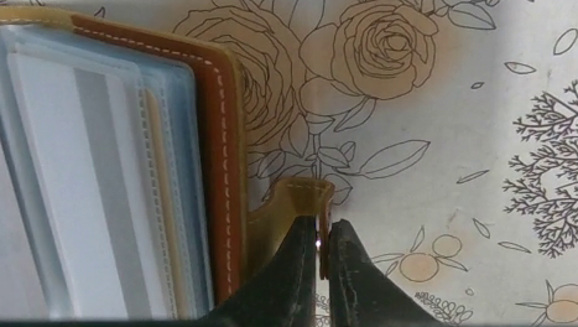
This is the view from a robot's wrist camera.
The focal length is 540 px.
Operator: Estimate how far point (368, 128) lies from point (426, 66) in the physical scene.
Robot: Roughly 22 mm in a straight line.
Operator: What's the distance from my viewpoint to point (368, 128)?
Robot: 144 mm, roughly.
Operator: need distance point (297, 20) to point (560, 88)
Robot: Looks like 69 mm.
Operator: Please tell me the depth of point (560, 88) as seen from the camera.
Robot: It's about 132 mm away.
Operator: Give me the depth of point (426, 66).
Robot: I'd estimate 135 mm.
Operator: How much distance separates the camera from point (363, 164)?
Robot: Looks like 148 mm.
